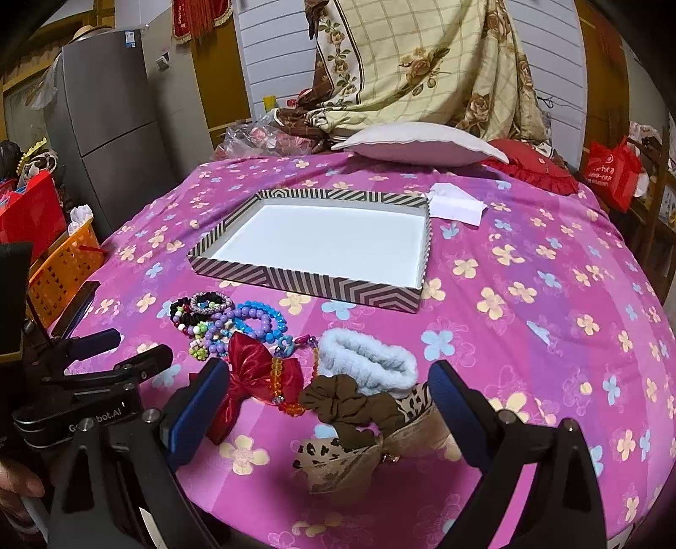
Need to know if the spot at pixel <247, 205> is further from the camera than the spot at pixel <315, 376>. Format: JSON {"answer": true}
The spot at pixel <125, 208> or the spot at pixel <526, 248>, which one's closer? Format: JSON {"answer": "spot at pixel <526, 248>"}
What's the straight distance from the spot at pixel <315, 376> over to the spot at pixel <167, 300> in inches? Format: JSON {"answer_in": 10.3}
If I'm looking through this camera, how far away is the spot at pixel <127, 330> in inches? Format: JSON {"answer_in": 11.8}
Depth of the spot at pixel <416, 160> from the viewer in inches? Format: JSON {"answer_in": 22.5}
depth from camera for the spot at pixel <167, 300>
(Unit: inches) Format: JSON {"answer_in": 13.3}
